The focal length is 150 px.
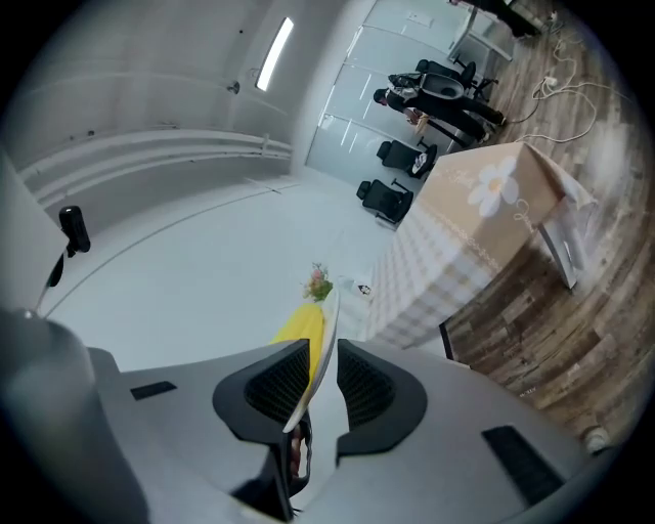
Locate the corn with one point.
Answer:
(301, 325)

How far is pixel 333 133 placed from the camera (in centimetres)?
238.2

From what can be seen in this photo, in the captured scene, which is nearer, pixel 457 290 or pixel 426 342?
pixel 457 290

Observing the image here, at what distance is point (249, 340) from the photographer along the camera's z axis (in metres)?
0.55

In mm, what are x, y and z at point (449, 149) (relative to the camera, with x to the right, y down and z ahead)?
(2154, -1959, 1862)

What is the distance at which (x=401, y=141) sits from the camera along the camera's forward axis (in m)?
2.11

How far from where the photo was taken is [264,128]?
2.52 m

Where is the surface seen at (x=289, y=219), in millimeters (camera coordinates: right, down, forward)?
(-346, -423, 1439)

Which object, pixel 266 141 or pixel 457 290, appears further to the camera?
pixel 266 141

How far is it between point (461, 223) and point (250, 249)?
106.7 cm

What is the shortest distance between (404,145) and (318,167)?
5.376ft

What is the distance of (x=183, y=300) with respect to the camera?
55.1 cm

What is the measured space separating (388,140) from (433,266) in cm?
290.2

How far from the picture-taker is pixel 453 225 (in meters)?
0.37

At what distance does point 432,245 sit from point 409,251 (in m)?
0.15

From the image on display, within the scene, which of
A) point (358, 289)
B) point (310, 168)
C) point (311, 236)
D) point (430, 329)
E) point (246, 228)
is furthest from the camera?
point (310, 168)

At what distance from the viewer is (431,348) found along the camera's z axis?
794 mm

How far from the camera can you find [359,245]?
152.4cm
